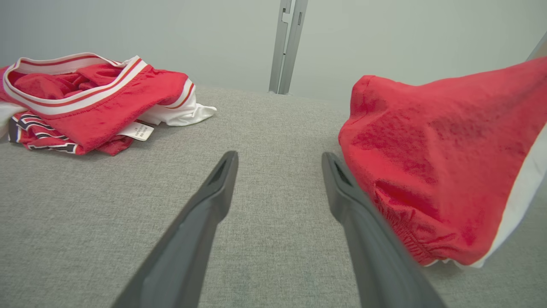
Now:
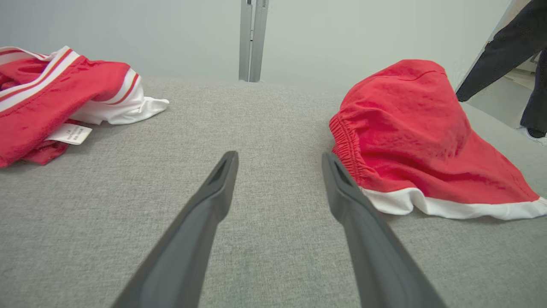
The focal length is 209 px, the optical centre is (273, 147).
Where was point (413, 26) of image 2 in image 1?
[445, 47]
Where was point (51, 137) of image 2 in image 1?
[122, 132]
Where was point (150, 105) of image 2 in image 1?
[201, 111]
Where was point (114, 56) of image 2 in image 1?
[159, 63]
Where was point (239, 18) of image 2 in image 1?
[275, 34]
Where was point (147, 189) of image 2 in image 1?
[200, 184]
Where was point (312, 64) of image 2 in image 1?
[340, 80]
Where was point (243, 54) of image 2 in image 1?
[275, 67]
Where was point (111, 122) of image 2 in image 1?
[168, 123]
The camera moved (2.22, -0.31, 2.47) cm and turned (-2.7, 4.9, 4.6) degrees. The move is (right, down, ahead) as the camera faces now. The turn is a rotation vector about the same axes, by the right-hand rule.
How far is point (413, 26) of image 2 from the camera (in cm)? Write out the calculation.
Match in image 1: (445, 47)
Lens distortion: too large to triangulate
Depth by eye ≈ 73.2 cm
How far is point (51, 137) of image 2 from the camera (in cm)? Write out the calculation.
Match in image 1: (122, 132)
Lens distortion: too large to triangulate
Depth by eye ≈ 18.4 cm
